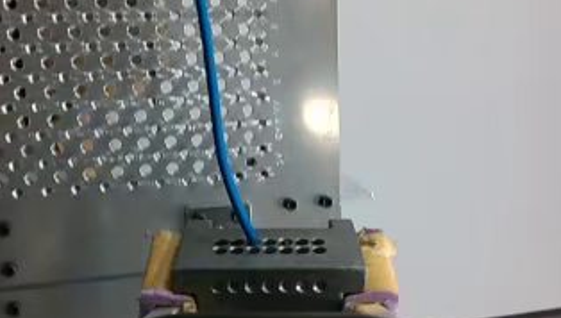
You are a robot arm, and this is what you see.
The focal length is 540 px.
pixel (124, 215) depth (from camera) - 40 centimetres
pixel (311, 159) depth (from camera) - 43 centimetres
pixel (163, 113) depth (from camera) - 40 centimetres
pixel (195, 150) depth (from camera) - 41 centimetres
pixel (220, 22) depth (from camera) - 40 centimetres
pixel (336, 102) depth (from camera) - 43 centimetres
distance camera to pixel (156, 34) - 39 centimetres
direct distance pixel (311, 159)–pixel (336, 102) - 5 centimetres
